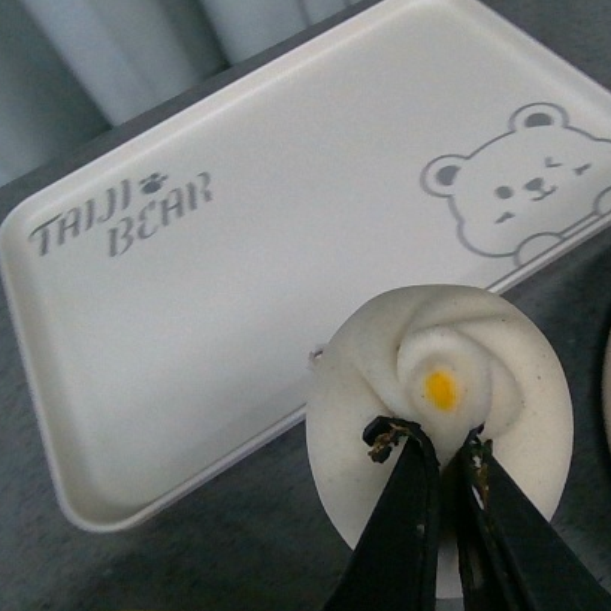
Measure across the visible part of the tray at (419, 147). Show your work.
Actual span ≈ 38.4 cm
Opposite edges: (31, 393), (559, 60)
Span in the image = sqrt((559 - 31)^2 + (393 - 60)^2) = 624 px
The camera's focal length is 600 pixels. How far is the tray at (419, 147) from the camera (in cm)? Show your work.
Depth = focal length * actual span / span in the image = 600 * 38.4 / 624 = 36.9 cm
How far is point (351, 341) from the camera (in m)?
0.12
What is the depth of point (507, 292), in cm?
32.4
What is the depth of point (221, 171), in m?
0.42
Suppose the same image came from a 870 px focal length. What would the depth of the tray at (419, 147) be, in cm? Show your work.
Depth = focal length * actual span / span in the image = 870 * 38.4 / 624 = 53.5 cm
